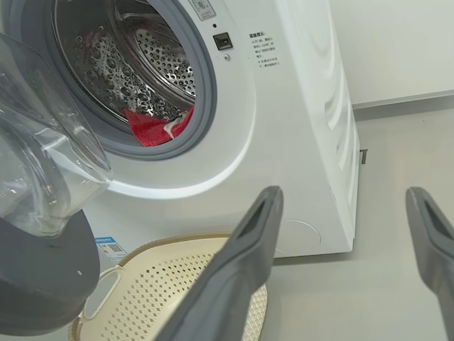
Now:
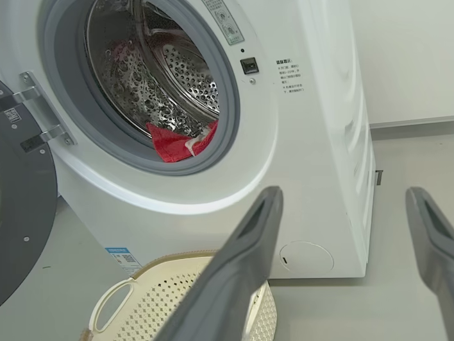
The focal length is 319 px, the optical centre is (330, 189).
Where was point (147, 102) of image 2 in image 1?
[123, 89]
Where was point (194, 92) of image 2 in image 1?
[171, 77]
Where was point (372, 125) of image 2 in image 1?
[355, 105]
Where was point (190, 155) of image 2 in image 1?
[169, 138]
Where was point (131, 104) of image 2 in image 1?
[106, 92]
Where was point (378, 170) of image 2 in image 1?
[362, 149]
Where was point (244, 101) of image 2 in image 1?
[220, 79]
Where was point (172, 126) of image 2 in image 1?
[151, 113]
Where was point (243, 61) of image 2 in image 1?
[216, 36]
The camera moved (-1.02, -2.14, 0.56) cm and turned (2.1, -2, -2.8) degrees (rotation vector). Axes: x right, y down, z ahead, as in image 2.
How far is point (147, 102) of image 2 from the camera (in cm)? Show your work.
Match in image 1: (123, 89)
Lens distortion: small
With the camera's turn undone = (123, 89) rotated by (-2.1, 2, 2.8) degrees = (145, 94)
Disparity in y = 94 - 102 = -8 px, too small to triangulate
Estimated depth ≈ 76.8 cm
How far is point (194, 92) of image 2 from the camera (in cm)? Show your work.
Match in image 1: (171, 77)
Lens distortion: small
With the camera's turn undone = (171, 77) rotated by (-2.1, 2, 2.8) degrees = (192, 85)
Disparity in y = 85 - 92 = -7 px, too small to triangulate
Estimated depth ≈ 80.8 cm
